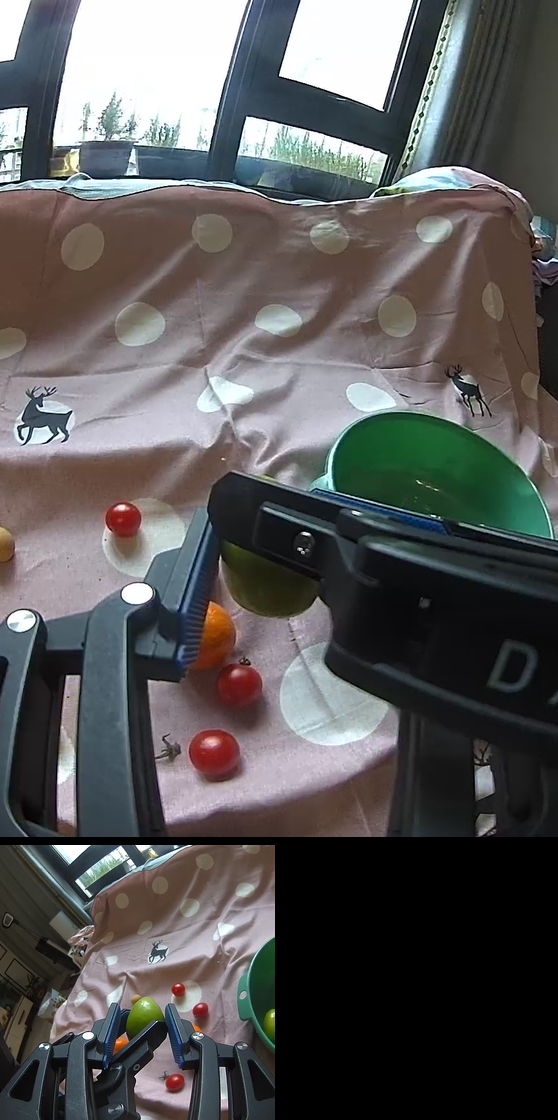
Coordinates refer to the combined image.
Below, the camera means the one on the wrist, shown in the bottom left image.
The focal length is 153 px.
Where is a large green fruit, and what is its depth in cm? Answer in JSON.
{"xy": [144, 1011], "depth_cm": 11.9}
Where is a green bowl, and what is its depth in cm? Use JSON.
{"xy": [245, 991], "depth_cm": 16.5}
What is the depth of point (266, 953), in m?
0.184
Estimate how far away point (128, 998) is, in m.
0.378
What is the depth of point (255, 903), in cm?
32.3
